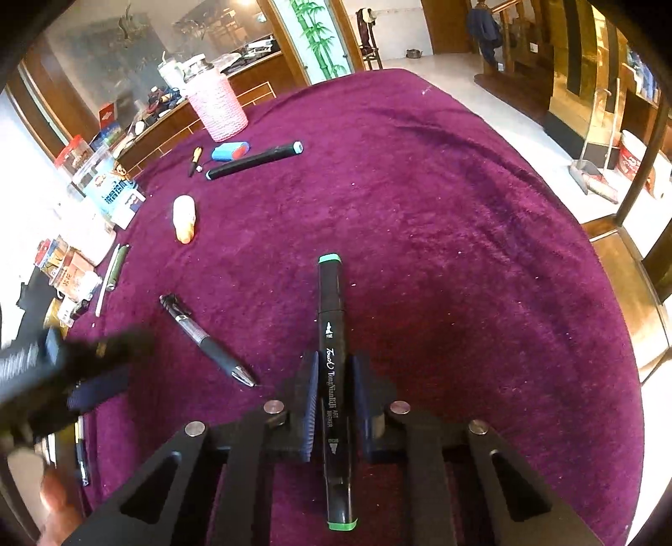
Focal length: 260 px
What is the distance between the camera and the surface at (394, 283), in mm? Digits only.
152
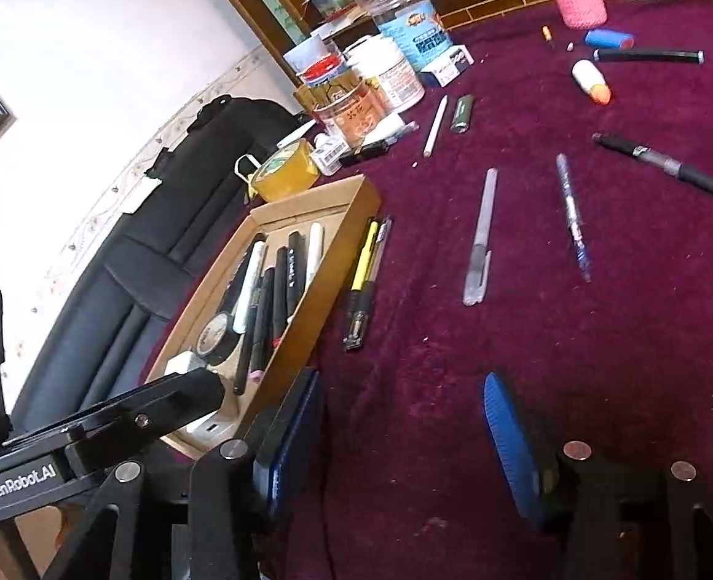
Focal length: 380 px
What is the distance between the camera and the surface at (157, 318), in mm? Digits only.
1183
